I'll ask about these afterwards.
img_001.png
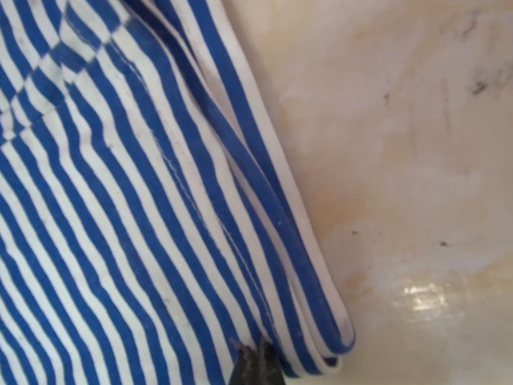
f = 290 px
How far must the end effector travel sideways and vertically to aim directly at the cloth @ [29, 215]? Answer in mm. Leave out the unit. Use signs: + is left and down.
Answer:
(79, -34)
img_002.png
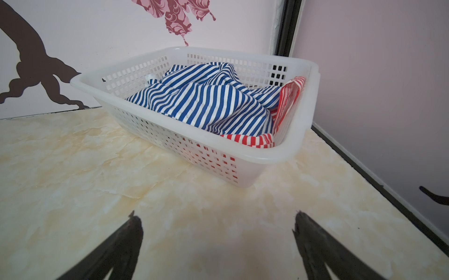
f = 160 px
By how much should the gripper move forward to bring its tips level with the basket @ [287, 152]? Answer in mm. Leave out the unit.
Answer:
40
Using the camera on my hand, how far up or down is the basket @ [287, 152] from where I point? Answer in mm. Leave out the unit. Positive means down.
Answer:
-20
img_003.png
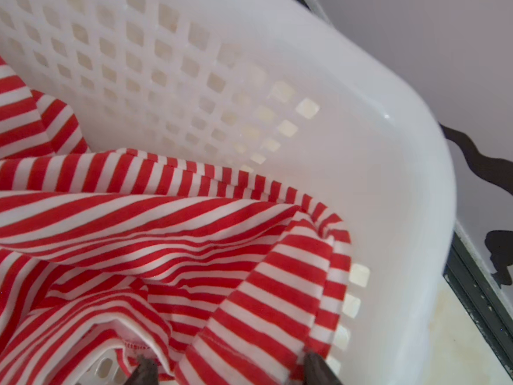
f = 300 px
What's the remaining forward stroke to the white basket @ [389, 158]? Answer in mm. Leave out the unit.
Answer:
26
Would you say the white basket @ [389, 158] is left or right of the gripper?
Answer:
right
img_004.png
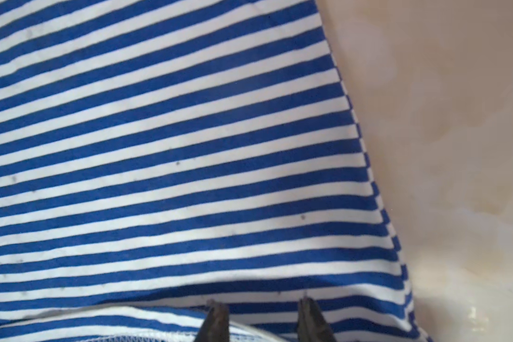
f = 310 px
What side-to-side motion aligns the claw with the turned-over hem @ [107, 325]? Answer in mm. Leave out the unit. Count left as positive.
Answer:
73
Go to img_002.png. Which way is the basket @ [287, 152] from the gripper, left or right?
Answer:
right
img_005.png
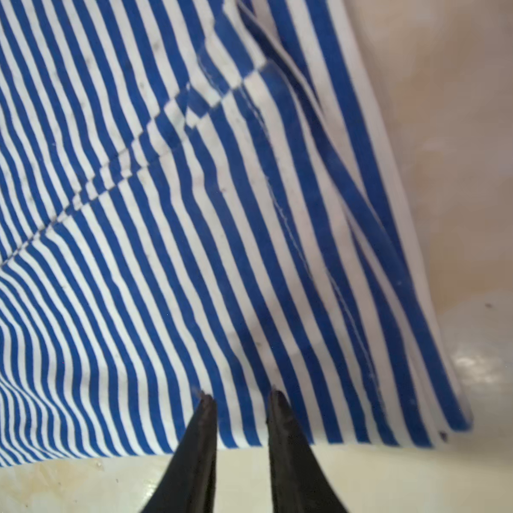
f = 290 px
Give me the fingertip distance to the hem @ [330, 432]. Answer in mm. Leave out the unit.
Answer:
33
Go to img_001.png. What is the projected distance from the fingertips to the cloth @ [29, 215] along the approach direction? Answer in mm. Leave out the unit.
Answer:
29
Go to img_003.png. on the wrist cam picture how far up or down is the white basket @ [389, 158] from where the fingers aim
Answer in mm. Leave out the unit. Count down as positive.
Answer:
-59
